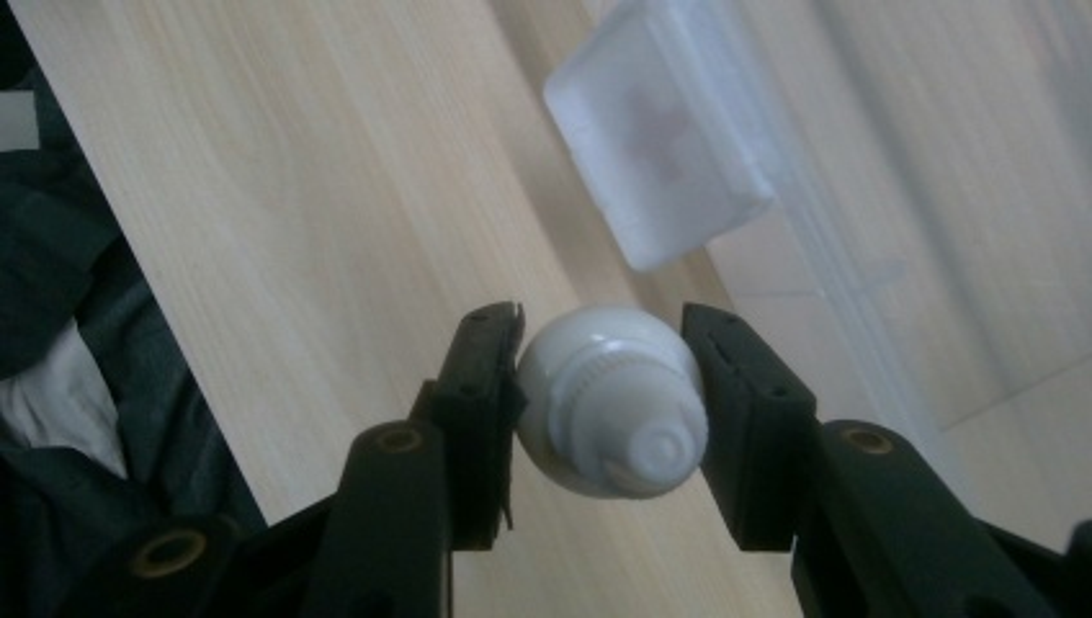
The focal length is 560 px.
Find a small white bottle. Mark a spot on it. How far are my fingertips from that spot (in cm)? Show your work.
Where the fingertips would meet: at (588, 351), depth ≈ 11.2 cm
Small white bottle: at (611, 421), depth ≈ 7.5 cm
Forward = object depth - fingertip depth = 7.5 - 11.2 = -3.7 cm
Right of the fingertips ≈ 0.0 cm
Down from the fingertips ≈ 0.7 cm
Total distance = √(forward² + right² + down²) = √((-3.7)² + 0.0² + 0.7²) = 3.8 cm
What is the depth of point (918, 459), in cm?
6.5
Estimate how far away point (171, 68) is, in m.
0.23
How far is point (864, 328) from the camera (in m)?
0.23
